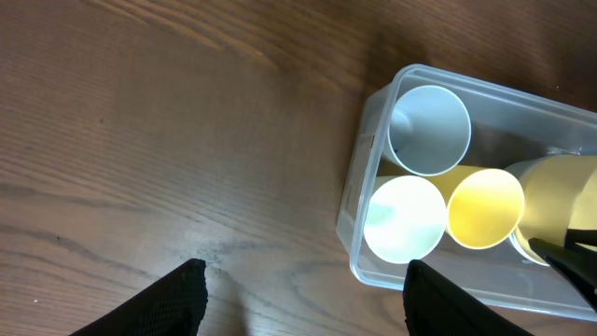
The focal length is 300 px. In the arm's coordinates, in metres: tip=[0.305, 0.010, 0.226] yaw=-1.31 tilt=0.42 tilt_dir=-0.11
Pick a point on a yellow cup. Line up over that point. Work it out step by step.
Yellow cup: at (481, 190)
Where the gripper would land: (266, 183)
Offset right in the image ≈ 0.196 m
Offset up in the image ≈ 0.002 m
Image right, in the arm's axes = (cos(yaw), sin(yaw)) = (cos(-1.31), sin(-1.31)) = (0.258, -0.966)
Image up, in the arm's axes = (-sin(yaw), cos(yaw)) = (0.966, 0.258)
Move = offset right × image right + offset up × image up = 0.196 × (0.258, -0.966) + 0.002 × (0.966, 0.258) = (0.053, -0.189) m
Goal = tip + move = (0.305, 0.010) + (0.053, -0.189) = (0.358, -0.179) m
Length of the move = √(0.053² + (-0.189)²) = 0.196 m
Lined up before moving (within 0.02 m)? 0.196 ≥ 0.02, so no
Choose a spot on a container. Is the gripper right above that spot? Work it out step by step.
Container: at (529, 127)
Where the gripper would land: (266, 183)
Offset right in the image ≈ 0.283 m
Offset up in the image ≈ 0.065 m
Image right, in the arm's axes = (cos(yaw), sin(yaw)) = (cos(-1.31), sin(-1.31)) = (0.258, -0.966)
Image up, in the arm's axes = (-sin(yaw), cos(yaw)) = (0.966, 0.258)
Move = offset right × image right + offset up × image up = 0.283 × (0.258, -0.966) + 0.065 × (0.966, 0.258) = (0.136, -0.257) m
Goal = tip + move = (0.305, 0.010) + (0.136, -0.257) = (0.441, -0.247) m
Length of the move = √(0.136² + (-0.257)²) = 0.291 m
Lined up (within 0.02 m)? 0.291 ≥ 0.02, so no
